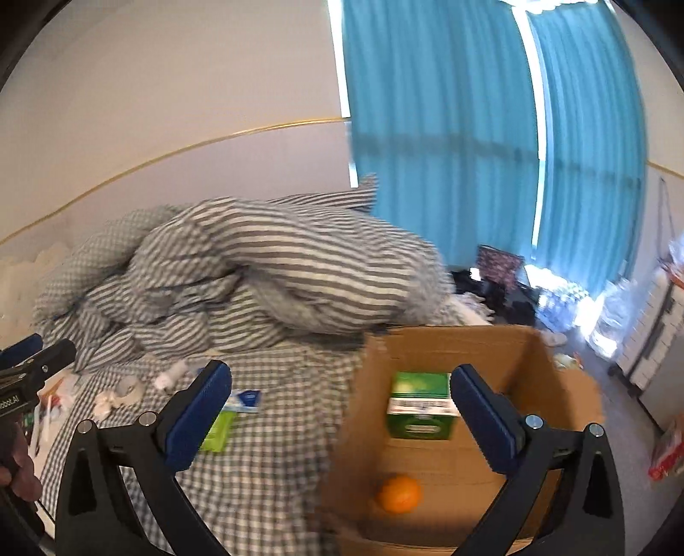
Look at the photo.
less depth (the spot at pixel (287, 364) vs the spot at pixel (359, 388))	The spot at pixel (359, 388)
the spot at pixel (383, 72) distance to camera	109.9cm
which farther the spot at pixel (513, 202) vs the spot at pixel (333, 215)	The spot at pixel (513, 202)
the spot at pixel (243, 252) z-depth	44.1cm
depth at the spot at pixel (405, 120)	125.6cm
estimated 3D distance, the spot at pixel (359, 388) to the spot at pixel (333, 215)	36.4cm
